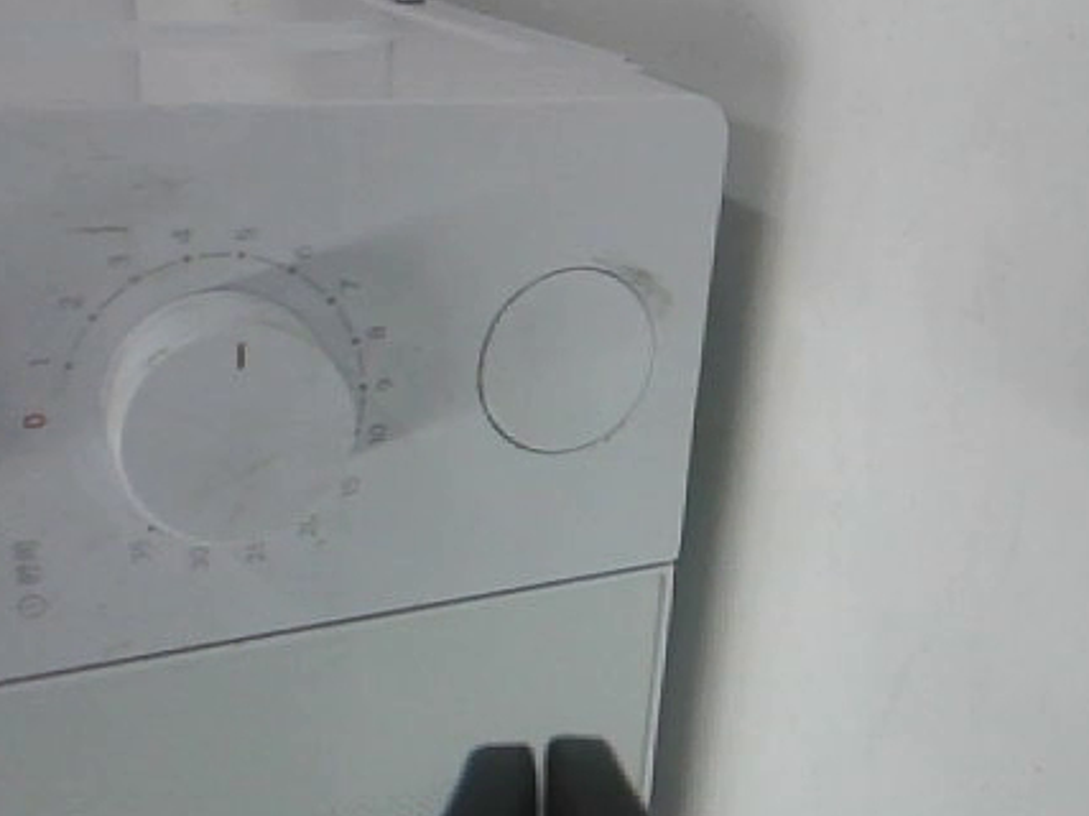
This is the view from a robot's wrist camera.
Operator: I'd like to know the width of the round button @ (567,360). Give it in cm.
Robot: 3.4 centimeters
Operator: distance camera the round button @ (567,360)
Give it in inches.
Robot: 9.0 inches
